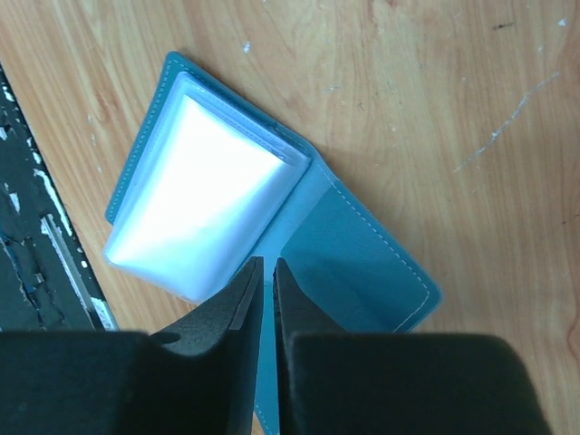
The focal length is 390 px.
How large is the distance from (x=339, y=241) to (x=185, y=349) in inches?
3.65

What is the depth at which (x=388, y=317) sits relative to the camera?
0.440 feet

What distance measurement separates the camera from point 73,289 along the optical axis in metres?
0.258

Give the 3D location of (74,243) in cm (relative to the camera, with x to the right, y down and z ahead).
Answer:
(-13.6, 1.6, 24.3)

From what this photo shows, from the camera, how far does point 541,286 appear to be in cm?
16.0

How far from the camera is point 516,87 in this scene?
0.139 meters

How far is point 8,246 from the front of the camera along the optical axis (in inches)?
10.27

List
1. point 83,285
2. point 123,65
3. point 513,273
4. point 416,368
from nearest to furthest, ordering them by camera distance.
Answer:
1. point 416,368
2. point 513,273
3. point 123,65
4. point 83,285

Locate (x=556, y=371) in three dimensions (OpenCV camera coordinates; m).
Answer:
(0.115, 0.066, 0.170)

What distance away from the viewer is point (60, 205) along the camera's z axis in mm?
236

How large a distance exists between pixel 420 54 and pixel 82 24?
161 millimetres

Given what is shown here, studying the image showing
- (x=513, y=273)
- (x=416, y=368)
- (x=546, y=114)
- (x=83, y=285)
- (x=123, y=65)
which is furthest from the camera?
(x=83, y=285)

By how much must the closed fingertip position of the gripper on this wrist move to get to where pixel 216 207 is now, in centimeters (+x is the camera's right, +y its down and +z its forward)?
(-2.4, -2.3, 2.3)

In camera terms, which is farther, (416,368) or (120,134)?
(120,134)

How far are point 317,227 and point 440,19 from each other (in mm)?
88

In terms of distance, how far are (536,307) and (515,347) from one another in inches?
0.86

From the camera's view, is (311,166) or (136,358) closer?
(136,358)

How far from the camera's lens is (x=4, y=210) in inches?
10.00

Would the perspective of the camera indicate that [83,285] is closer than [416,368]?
No

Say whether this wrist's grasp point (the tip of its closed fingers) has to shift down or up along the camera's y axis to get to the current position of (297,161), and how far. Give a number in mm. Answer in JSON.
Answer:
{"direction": "up", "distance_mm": 42}

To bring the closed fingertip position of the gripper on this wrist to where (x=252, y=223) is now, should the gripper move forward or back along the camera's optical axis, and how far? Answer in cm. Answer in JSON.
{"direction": "forward", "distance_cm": 2.5}

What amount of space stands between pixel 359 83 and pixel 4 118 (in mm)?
210

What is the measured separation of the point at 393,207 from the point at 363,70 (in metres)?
0.058

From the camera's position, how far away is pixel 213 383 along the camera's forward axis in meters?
0.061

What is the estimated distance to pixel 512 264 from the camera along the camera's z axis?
160mm

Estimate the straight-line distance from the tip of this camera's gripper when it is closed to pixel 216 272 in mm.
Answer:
47

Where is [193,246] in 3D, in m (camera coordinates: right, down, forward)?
(-0.045, 0.013, 0.181)
